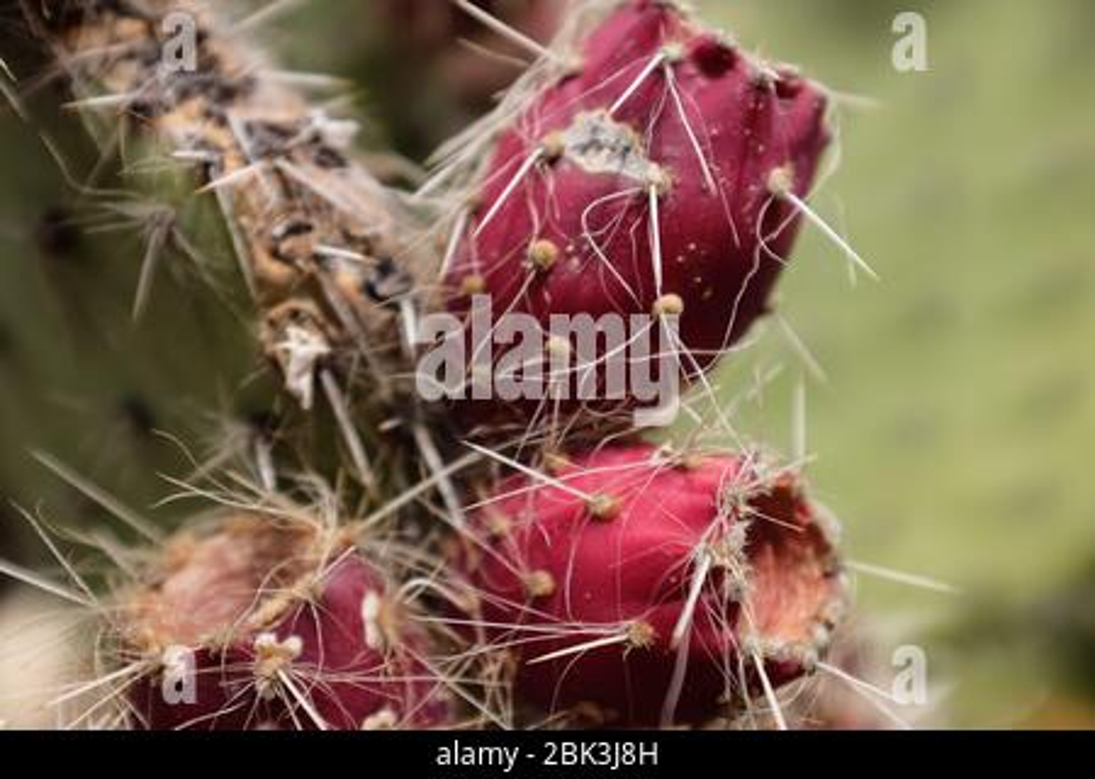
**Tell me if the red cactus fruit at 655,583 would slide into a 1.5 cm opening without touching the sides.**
No.

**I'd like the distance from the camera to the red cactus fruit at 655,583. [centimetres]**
29.3 cm.

